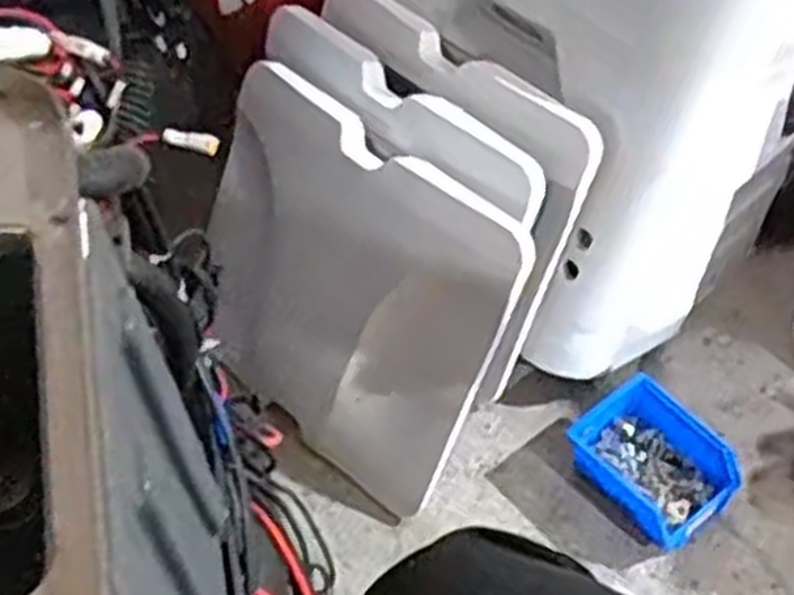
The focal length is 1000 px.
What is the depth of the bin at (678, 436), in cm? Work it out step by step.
Edge pixels: (598, 401), (715, 515)
Physical size ≈ 15.7 cm
Size in the image = sqrt((715 - 598)^2 + (515 - 401)^2) = 163 px
Depth = focal length * physical size / size in the image = 1000 * 15.7 / 163 = 96.3 cm
